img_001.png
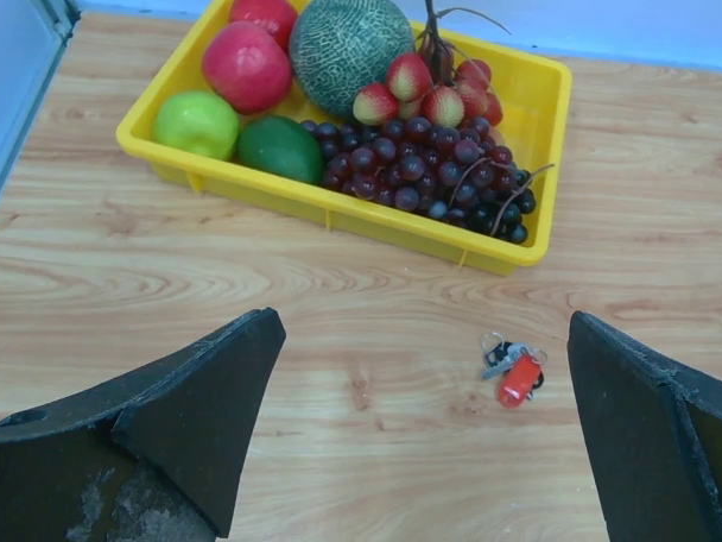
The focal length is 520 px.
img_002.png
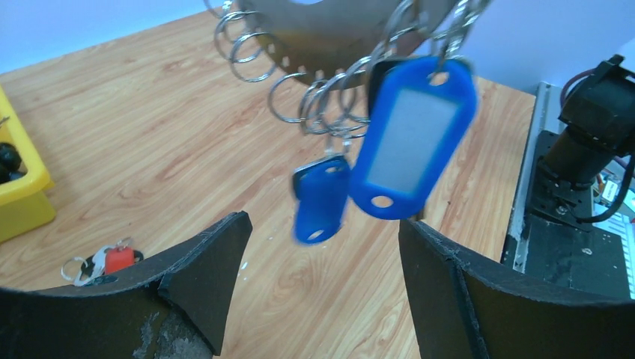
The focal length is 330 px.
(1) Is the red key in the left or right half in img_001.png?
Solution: Right.
